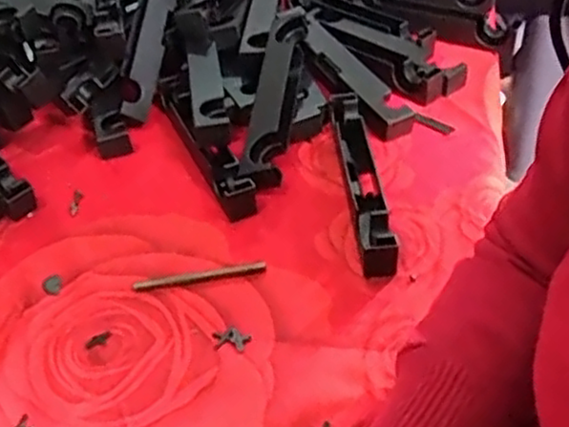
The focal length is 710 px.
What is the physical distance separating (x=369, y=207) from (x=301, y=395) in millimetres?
175

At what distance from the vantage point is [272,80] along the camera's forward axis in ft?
2.081

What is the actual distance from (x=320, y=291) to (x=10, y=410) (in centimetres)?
21.8

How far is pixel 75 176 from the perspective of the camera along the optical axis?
635 millimetres

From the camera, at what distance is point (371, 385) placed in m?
0.437

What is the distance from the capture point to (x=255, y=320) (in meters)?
0.488

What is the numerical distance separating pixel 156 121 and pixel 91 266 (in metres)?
0.190

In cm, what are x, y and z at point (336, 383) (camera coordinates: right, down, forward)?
(3.2, 10.4, 43.9)

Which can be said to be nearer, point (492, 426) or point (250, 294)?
point (492, 426)

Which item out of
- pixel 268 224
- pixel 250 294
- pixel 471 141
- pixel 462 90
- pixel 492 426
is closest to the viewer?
pixel 492 426

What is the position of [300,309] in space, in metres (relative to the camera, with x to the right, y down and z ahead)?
(0.011, 0.066, 0.496)

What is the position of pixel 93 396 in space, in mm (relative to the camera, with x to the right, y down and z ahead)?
(-119, 114, 442)

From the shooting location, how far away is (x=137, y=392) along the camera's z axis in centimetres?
44.1

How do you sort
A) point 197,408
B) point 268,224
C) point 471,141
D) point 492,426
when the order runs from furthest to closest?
point 471,141
point 268,224
point 197,408
point 492,426

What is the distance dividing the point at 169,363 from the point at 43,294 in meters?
0.125

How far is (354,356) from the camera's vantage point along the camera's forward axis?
460mm

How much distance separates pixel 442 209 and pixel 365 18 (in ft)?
0.950

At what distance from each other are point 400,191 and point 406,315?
12.7 centimetres

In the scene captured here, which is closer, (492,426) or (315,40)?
(492,426)

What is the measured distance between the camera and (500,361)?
360 millimetres

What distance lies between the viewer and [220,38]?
700mm

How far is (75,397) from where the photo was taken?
1.454 ft

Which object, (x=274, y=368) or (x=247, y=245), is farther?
(x=247, y=245)
